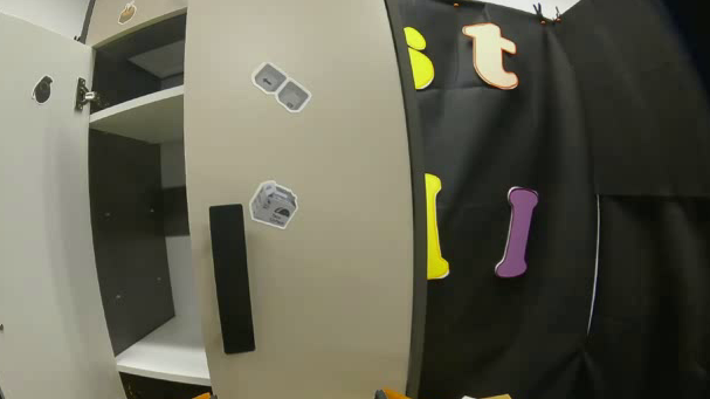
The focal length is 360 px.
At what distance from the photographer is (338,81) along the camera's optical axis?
349 mm

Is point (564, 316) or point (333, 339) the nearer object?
point (333, 339)

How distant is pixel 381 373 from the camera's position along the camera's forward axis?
1.142ft

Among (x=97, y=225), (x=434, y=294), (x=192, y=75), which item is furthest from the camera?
(x=434, y=294)

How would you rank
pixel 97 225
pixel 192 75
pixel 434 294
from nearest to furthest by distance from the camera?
1. pixel 192 75
2. pixel 97 225
3. pixel 434 294

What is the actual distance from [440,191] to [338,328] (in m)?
0.709

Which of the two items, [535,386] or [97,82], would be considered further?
[535,386]

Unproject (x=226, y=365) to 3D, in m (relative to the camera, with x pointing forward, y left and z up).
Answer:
(0.264, 0.110, -0.163)

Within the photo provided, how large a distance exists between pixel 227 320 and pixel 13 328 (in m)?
0.289

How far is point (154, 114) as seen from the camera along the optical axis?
46.5 centimetres

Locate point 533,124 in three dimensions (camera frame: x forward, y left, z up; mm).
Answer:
(988, -584, 309)

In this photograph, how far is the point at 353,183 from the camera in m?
0.348

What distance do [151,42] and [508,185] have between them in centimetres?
96.8

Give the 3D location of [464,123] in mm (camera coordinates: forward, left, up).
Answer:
(973, -327, 266)

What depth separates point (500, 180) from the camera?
0.976 metres

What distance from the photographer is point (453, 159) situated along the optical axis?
0.968 meters

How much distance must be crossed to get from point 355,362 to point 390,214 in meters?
0.177

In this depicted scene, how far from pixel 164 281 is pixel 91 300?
0.238 meters

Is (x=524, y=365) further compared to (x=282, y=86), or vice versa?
(x=524, y=365)

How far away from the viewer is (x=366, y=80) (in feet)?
1.212

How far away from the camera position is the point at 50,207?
1.118 ft

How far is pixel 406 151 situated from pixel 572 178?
0.909m

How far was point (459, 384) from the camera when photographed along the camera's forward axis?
37.52 inches
